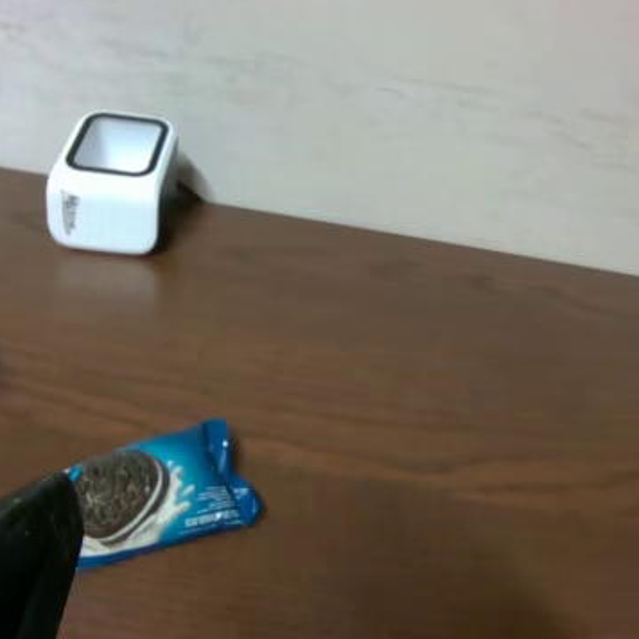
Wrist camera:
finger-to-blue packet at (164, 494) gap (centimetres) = 18.9
